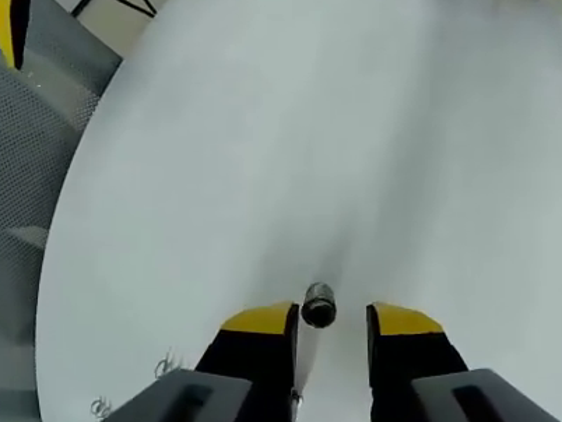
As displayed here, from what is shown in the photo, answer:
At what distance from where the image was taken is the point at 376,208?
183mm

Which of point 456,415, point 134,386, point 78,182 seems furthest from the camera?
point 78,182

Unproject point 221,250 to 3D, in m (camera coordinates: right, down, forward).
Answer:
(-0.039, 0.026, 0.190)

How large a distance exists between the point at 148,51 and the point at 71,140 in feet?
0.383

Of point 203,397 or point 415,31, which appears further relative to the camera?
point 415,31

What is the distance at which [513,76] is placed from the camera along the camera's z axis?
7.25 inches

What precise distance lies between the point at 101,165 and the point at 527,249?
34.2 centimetres

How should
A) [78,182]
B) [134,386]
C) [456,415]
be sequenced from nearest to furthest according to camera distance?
[456,415]
[134,386]
[78,182]

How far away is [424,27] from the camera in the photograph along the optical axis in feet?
0.657

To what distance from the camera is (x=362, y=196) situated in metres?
0.185

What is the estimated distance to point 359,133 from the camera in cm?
19.1

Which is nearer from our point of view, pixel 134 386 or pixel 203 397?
pixel 203 397

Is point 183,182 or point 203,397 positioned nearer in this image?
point 203,397

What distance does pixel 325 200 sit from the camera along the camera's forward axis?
187 mm

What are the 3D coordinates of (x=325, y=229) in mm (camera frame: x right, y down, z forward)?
(27, 12, 184)

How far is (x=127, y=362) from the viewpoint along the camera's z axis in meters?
0.185

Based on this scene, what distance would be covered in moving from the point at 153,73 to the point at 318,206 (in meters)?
0.180

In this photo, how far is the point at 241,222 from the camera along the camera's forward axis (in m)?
0.191

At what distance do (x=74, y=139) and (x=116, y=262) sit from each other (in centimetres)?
14.0

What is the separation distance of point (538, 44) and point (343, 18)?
0.733 feet

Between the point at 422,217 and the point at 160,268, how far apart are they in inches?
7.13

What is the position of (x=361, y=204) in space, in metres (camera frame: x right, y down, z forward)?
(0.051, -0.004, 0.184)

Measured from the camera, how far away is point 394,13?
205 millimetres
